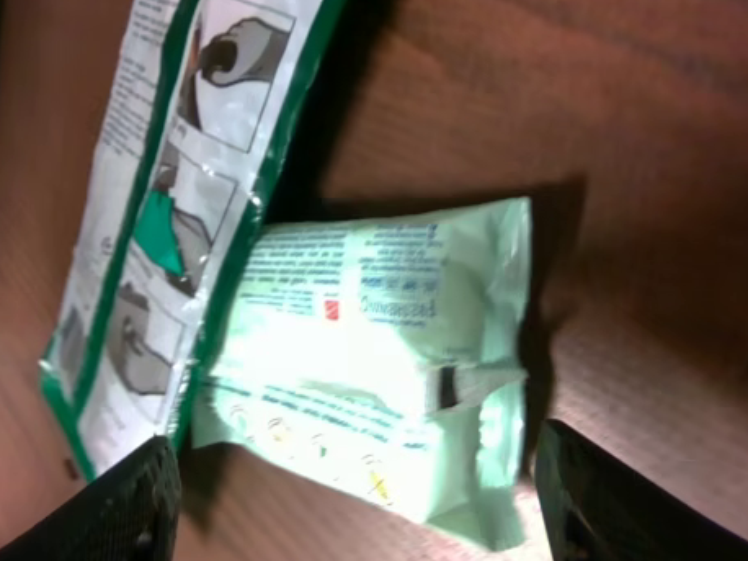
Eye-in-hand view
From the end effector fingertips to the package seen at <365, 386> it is 4.2 centimeters.
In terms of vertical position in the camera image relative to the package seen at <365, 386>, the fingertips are further down.
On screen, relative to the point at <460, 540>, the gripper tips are higher.
